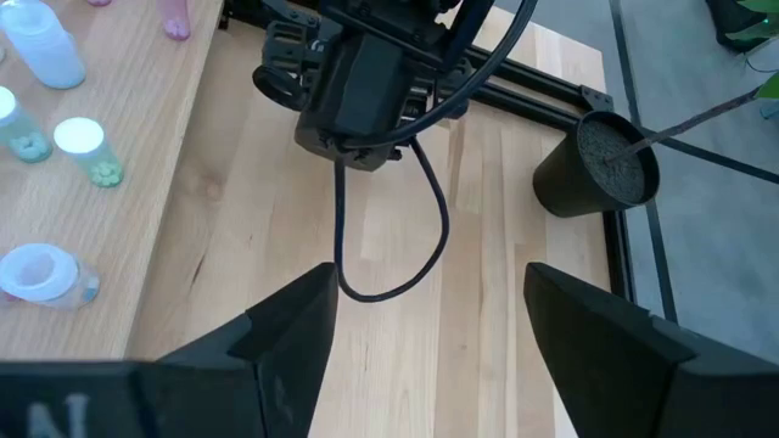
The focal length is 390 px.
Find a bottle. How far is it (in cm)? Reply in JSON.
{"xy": [44, 44], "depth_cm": 28.0}
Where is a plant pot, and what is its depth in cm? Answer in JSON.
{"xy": [572, 194], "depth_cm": 46.3}
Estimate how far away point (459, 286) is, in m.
0.436
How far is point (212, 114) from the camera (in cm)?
40.1
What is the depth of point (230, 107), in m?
0.411
